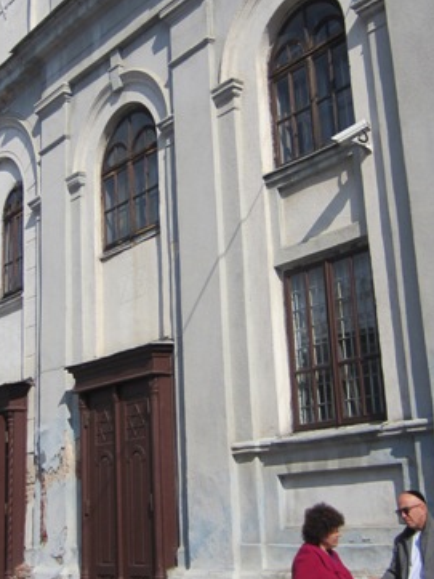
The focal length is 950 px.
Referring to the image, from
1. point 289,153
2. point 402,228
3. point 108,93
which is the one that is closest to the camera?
point 402,228

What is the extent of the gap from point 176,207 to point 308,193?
80.1 inches

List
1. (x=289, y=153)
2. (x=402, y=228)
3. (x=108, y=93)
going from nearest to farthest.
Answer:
(x=402, y=228) < (x=289, y=153) < (x=108, y=93)

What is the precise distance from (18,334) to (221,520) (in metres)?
5.80

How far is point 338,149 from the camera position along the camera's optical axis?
9.23 meters

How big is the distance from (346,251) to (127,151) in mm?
4436

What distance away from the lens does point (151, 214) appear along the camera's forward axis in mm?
11876

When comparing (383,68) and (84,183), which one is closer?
(383,68)

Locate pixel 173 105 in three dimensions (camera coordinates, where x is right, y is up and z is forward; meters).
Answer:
(-0.52, 2.23, 11.37)

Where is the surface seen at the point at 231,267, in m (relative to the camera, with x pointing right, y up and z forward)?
(0.15, 0.25, 10.22)

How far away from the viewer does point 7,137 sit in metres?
15.5

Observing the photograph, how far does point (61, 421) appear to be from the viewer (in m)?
12.5

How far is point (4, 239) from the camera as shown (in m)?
15.5

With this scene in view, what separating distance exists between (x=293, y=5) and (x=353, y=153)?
2087mm

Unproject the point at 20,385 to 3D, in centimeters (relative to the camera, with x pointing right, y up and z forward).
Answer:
(-281, -137, 1347)

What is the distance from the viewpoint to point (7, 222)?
15446 millimetres

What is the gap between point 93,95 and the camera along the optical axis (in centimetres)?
1315

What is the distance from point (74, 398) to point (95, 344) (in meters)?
0.76

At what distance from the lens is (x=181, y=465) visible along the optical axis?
10.5 m

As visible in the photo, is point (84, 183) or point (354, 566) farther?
point (84, 183)

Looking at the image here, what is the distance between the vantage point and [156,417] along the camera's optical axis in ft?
35.2

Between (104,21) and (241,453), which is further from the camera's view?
(104,21)

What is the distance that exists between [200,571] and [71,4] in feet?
26.3
